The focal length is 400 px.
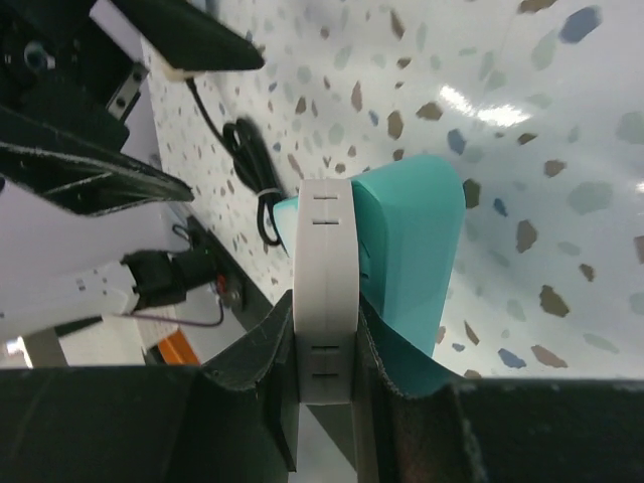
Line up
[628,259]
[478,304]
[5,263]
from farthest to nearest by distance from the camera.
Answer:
[5,263] → [478,304] → [628,259]

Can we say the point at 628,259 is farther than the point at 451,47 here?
No

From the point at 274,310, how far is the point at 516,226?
0.166 m

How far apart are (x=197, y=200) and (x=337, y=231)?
0.603 m

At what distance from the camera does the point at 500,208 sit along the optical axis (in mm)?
228

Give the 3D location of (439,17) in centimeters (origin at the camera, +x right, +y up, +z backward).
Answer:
(6.1, 12.7, -21.7)

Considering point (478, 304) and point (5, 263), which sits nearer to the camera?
point (478, 304)

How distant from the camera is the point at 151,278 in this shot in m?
0.566

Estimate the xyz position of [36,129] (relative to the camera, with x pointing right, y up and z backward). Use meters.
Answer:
(-0.124, 0.050, -0.165)

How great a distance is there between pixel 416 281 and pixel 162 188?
0.119m

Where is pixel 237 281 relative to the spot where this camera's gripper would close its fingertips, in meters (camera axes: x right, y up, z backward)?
(-0.140, -0.034, -0.461)

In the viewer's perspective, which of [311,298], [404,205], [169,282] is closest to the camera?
[311,298]

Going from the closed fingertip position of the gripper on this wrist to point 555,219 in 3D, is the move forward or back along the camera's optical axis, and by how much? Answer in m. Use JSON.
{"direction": "forward", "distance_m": 0.056}

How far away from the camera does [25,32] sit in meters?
0.187

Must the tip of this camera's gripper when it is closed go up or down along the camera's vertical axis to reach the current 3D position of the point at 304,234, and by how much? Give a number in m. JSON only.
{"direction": "up", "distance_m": 0.021}

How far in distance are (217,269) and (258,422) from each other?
616mm

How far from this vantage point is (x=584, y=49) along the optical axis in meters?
0.170

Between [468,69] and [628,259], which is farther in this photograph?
[468,69]

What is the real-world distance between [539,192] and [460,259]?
72 millimetres

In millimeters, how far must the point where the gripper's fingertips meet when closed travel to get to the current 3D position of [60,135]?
133

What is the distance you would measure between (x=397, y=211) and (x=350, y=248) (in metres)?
0.033

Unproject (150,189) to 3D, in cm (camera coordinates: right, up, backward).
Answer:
(-8.4, 2.7, -18.4)

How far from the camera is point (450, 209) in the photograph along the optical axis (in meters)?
0.144

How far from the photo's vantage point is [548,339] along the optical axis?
23.2 cm

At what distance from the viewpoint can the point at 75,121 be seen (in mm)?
208

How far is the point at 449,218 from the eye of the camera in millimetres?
146

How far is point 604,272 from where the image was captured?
0.195 metres
